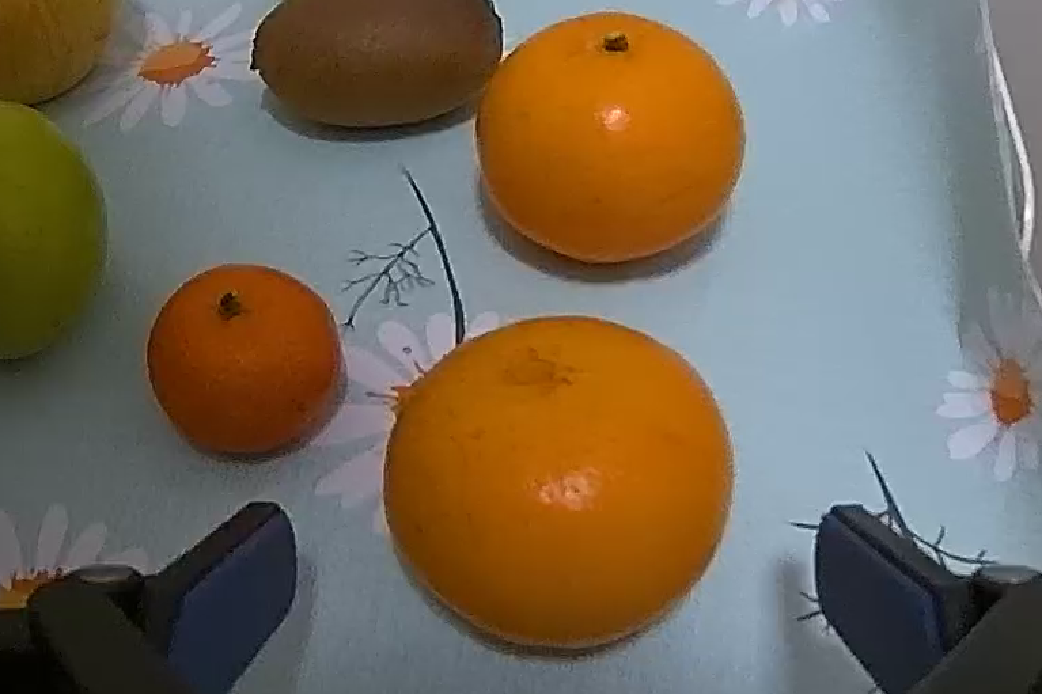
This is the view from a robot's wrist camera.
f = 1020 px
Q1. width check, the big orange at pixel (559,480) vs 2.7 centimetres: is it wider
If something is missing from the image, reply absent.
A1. Yes

